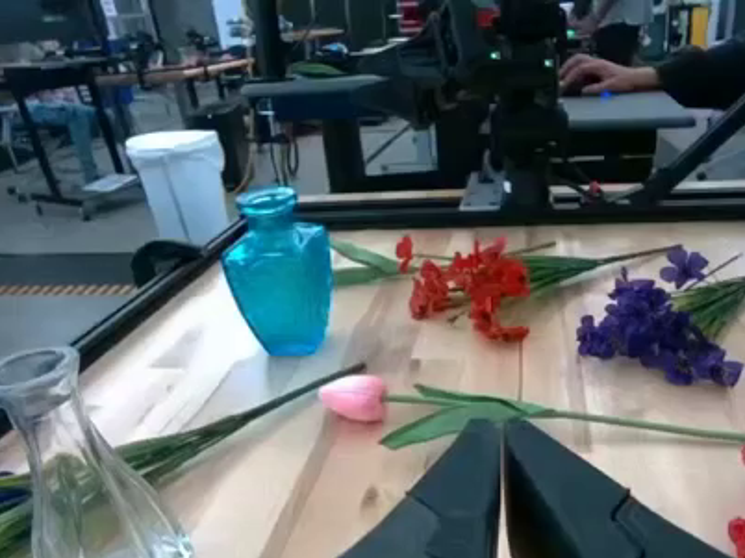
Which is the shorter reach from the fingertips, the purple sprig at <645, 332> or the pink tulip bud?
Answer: pink tulip bud
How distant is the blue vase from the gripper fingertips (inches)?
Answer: 15
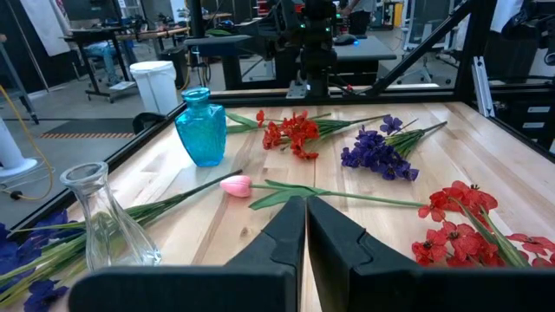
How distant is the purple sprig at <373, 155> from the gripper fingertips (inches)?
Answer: 13
